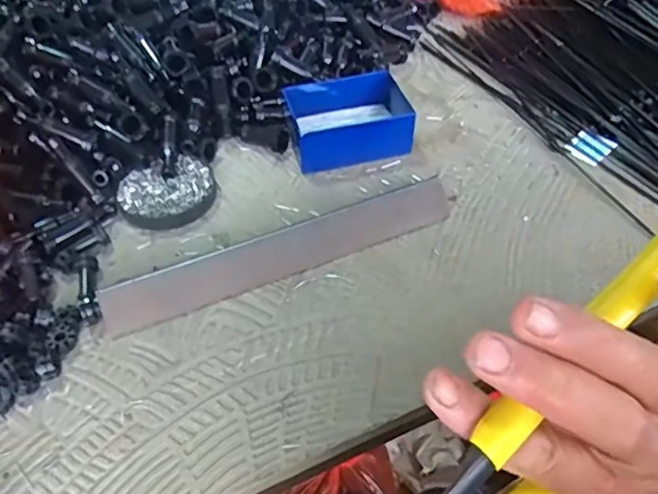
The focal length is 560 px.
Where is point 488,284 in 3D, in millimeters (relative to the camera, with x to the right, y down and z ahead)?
(122, 29, 433)

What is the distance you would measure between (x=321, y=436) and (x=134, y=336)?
15.6 centimetres

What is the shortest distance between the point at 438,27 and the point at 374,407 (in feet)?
1.73

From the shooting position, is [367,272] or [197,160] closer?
[367,272]

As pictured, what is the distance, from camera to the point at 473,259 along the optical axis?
1.478 ft

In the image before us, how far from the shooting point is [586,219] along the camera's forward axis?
1.579ft

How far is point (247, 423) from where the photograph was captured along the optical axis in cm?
36.2

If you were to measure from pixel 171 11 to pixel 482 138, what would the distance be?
13.46 inches

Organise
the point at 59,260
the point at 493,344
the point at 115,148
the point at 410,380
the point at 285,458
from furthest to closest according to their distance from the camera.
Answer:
the point at 115,148 > the point at 59,260 > the point at 410,380 > the point at 285,458 > the point at 493,344

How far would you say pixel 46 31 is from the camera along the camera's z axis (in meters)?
0.55

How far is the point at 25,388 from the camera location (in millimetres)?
371

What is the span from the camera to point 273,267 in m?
0.44

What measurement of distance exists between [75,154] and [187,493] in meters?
0.31

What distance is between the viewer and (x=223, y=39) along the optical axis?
587 millimetres

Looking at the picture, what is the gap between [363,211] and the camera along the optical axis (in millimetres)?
461

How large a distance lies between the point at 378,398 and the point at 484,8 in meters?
0.55

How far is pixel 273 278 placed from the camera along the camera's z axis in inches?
17.44

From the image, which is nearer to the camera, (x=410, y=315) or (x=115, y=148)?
(x=410, y=315)

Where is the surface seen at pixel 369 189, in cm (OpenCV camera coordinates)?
(3.7, -5.3, 51.6)

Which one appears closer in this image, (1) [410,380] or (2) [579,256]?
(1) [410,380]

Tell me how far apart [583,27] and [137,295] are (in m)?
0.56

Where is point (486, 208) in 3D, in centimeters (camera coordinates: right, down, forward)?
(13.8, -3.4, 49.4)

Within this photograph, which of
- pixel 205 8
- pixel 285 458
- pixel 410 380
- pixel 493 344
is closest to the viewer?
pixel 493 344
